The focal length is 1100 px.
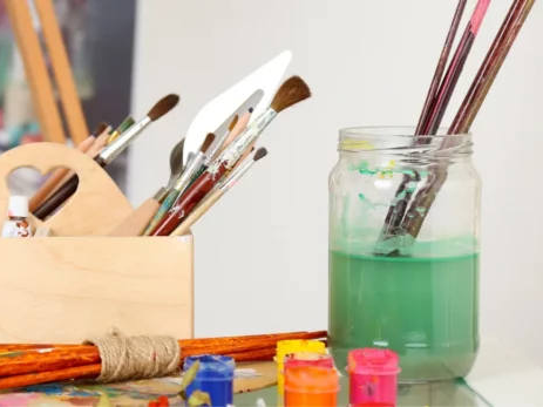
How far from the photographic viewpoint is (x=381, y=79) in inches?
70.5

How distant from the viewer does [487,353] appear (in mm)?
977

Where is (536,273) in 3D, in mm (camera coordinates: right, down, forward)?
(423, 113, 1782)

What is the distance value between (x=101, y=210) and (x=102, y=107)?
926 millimetres

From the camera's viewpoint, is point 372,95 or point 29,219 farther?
point 372,95

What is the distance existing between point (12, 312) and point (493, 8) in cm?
111

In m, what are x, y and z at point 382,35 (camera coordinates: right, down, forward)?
(0.18, -0.27, 1.78)

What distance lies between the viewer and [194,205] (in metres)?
0.87

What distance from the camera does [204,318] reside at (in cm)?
193

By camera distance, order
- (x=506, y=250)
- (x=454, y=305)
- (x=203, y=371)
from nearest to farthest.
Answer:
(x=203, y=371), (x=454, y=305), (x=506, y=250)

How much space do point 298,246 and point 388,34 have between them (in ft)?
1.26

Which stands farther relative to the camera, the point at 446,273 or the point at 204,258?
the point at 204,258

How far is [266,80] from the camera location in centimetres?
93

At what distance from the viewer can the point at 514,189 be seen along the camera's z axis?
1.77 meters

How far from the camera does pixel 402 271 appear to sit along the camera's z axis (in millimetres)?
822

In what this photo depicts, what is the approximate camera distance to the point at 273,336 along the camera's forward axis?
918 millimetres

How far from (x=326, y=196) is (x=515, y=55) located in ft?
1.23

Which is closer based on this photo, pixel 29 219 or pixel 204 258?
pixel 29 219

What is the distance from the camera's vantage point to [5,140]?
5.97 feet

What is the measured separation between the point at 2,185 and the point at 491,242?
106cm

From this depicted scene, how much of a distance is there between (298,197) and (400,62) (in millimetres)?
280

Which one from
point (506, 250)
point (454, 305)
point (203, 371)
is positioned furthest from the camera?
point (506, 250)

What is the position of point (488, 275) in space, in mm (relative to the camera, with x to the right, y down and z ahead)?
(351, 116, 1802)
